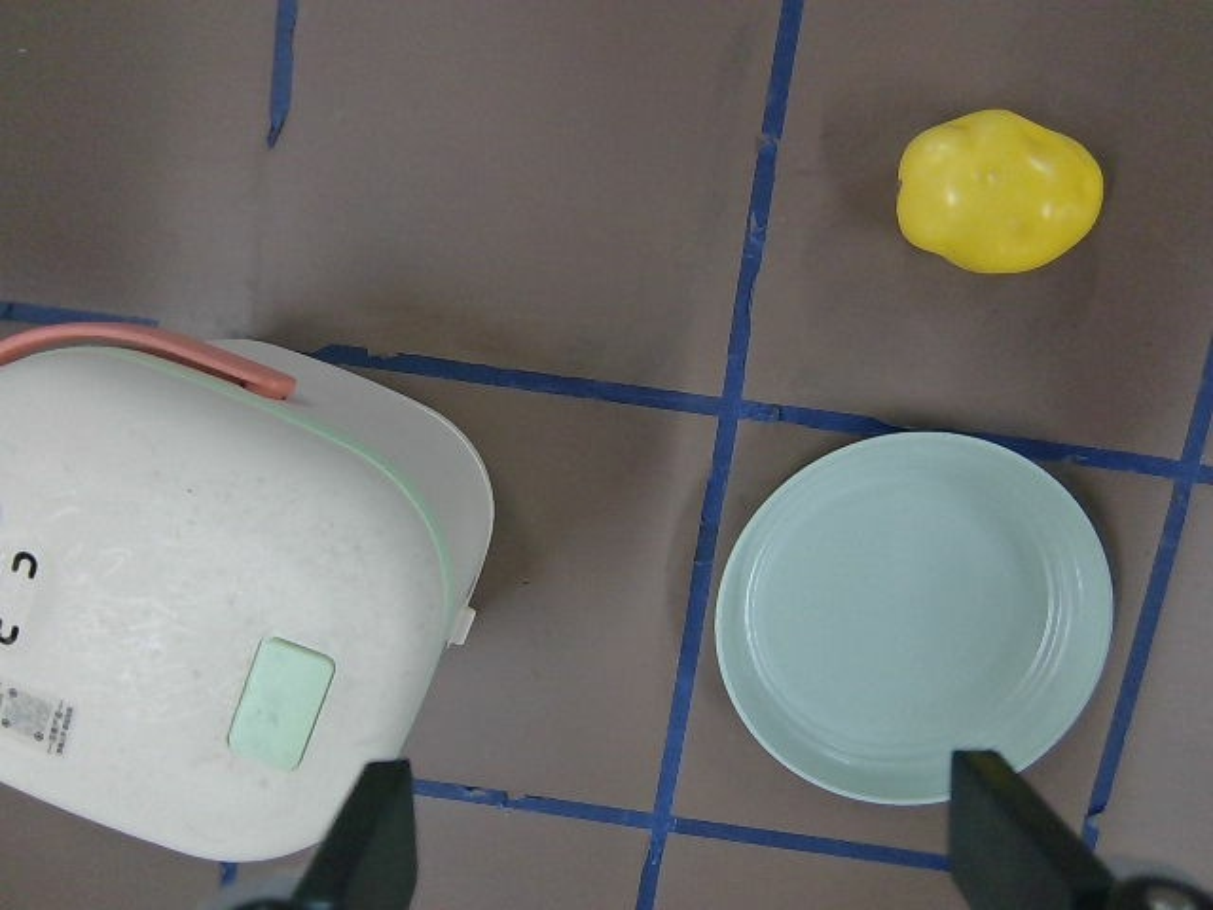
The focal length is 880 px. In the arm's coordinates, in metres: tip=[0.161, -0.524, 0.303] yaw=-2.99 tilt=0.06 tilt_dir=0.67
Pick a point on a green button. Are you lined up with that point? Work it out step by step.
Green button: at (279, 700)
Spot straight below the gripper: (664, 495)
Error right in the image ≈ -0.129 m
Error up in the image ≈ -0.037 m
Image right, in the arm's axes = (cos(yaw), sin(yaw)) = (cos(-2.99), sin(-2.99)) = (-0.989, -0.151)
Image up, in the arm's axes = (-sin(yaw), cos(yaw)) = (0.151, -0.989)
Move = error right × image right + error up × image up = -0.129 × (-0.989, -0.151) + (-0.037) × (0.151, -0.989) = (0.122, 0.056) m
Goal = tip + move = (0.161, -0.524) + (0.122, 0.056) = (0.283, -0.468) m
Distance to move = √(0.122² + 0.056²) = 0.134 m
Lined up (within 0.02 m)? 0.134 ≥ 0.02, so no
